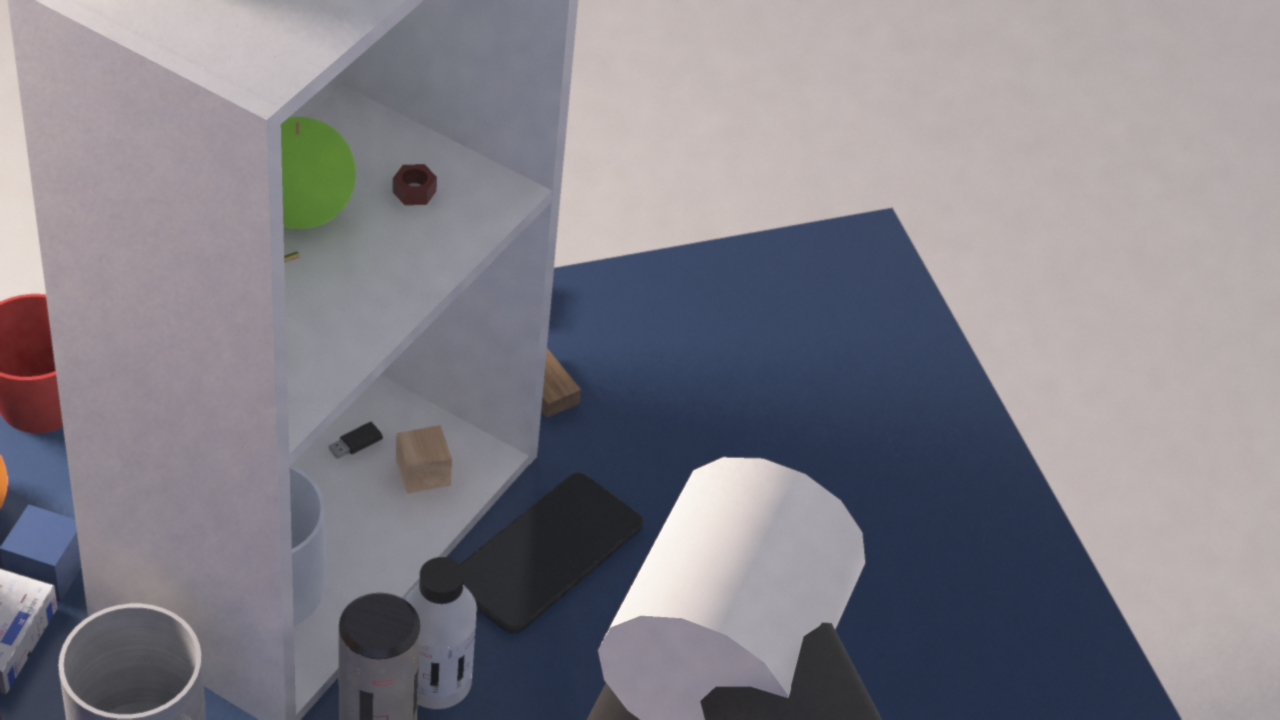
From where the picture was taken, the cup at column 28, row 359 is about 1.86 m away.
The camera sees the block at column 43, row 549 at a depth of 1.71 m.
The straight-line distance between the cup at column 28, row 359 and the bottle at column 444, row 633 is 0.44 m.
